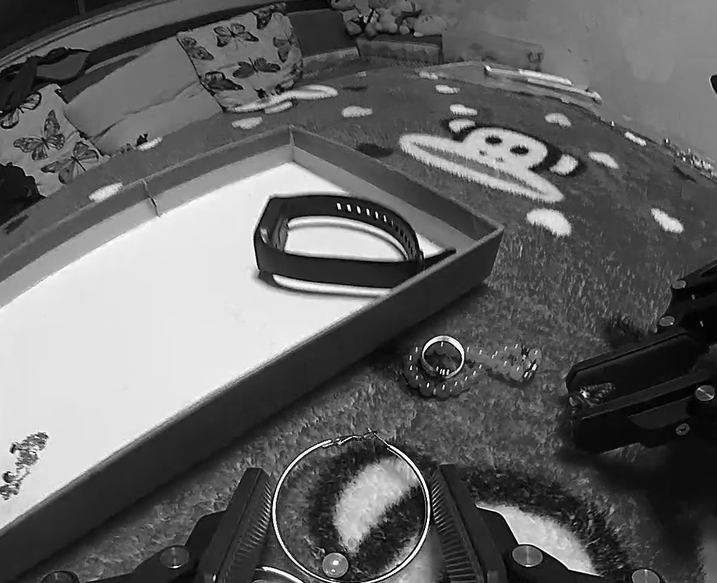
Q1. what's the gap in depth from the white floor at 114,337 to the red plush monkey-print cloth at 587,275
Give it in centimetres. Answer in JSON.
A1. {"answer_cm": 3.8}

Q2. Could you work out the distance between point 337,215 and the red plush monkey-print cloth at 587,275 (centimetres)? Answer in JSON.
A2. {"answer_cm": 14.8}

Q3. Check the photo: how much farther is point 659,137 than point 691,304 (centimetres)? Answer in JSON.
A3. {"answer_cm": 33.8}

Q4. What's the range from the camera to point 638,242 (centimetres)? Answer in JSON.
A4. {"answer_cm": 24.3}

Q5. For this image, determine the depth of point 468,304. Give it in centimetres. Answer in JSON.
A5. {"answer_cm": 19.6}

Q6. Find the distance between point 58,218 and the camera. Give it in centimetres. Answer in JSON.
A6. {"answer_cm": 29.1}

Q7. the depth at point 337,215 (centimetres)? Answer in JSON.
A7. {"answer_cm": 23.5}

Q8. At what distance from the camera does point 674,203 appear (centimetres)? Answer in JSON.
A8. {"answer_cm": 29.1}

